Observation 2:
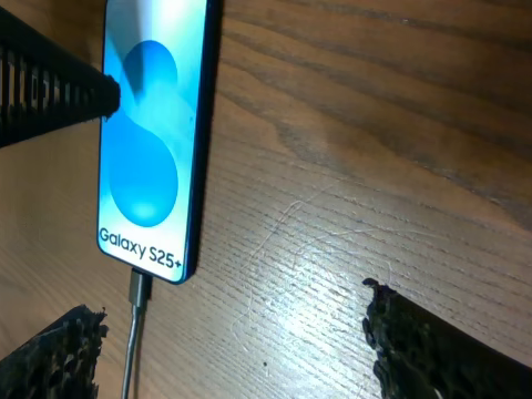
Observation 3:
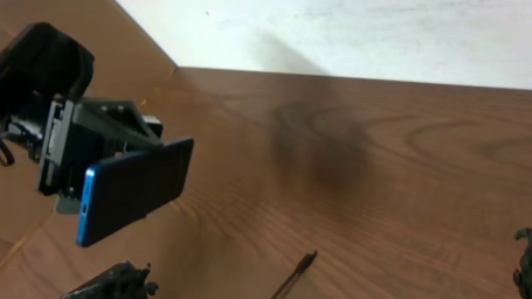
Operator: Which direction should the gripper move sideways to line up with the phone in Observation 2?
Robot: Left.
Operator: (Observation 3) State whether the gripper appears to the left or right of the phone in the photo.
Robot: Right.
